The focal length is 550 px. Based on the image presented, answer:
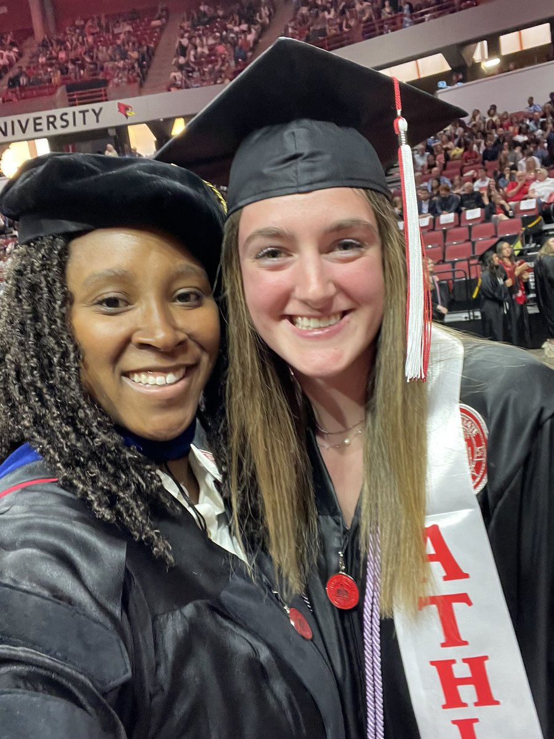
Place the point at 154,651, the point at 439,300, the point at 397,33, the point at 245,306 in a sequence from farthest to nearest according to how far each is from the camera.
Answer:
the point at 397,33 > the point at 439,300 > the point at 245,306 > the point at 154,651

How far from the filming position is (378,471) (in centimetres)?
119

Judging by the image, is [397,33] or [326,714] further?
[397,33]

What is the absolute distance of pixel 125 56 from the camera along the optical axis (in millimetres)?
14820

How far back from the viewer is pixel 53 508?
0.89 metres

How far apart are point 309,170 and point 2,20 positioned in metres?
17.3

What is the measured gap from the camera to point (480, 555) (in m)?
1.12

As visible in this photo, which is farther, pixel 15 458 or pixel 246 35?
pixel 246 35

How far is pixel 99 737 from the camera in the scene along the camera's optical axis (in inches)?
28.2

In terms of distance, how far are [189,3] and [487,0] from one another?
779cm

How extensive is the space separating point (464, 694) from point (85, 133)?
47.0ft

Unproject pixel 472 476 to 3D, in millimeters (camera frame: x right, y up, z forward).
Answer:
(396, -218, 1110)

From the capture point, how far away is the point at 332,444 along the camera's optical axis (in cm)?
136

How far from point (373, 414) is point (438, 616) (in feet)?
1.47

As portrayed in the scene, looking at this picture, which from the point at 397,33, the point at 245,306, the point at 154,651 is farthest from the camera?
the point at 397,33

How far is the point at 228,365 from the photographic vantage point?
140 centimetres

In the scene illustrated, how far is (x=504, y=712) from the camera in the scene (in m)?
1.14

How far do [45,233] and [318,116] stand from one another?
2.20 ft

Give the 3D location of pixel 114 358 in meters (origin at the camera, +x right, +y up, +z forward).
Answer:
(-0.32, 0.02, 1.07)

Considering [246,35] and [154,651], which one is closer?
[154,651]

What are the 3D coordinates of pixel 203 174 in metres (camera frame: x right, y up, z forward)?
(-0.20, 0.53, 1.48)

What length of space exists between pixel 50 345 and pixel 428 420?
779 millimetres

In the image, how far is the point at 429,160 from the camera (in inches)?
427
